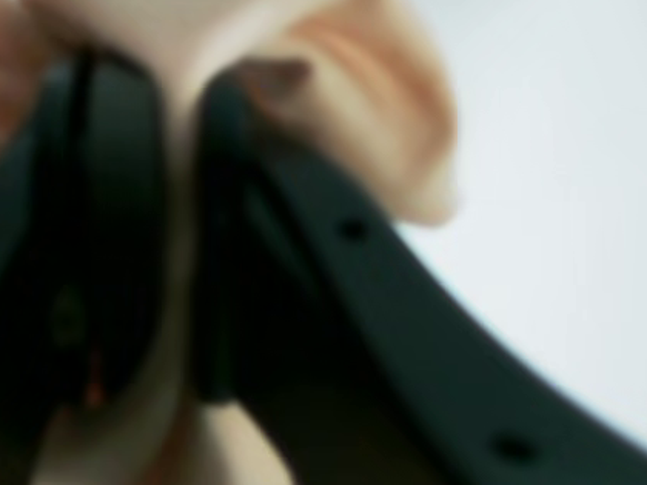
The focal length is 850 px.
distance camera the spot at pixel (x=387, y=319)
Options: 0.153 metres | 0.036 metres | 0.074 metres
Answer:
0.074 metres
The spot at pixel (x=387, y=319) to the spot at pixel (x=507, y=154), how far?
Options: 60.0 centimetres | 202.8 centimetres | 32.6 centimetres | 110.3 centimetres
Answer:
32.6 centimetres
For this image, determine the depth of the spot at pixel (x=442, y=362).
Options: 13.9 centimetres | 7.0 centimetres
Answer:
7.0 centimetres
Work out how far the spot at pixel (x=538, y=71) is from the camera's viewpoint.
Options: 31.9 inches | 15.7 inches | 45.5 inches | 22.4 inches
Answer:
15.7 inches
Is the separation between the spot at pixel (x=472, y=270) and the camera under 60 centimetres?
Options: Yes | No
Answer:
Yes
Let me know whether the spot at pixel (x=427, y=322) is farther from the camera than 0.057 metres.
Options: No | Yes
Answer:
Yes
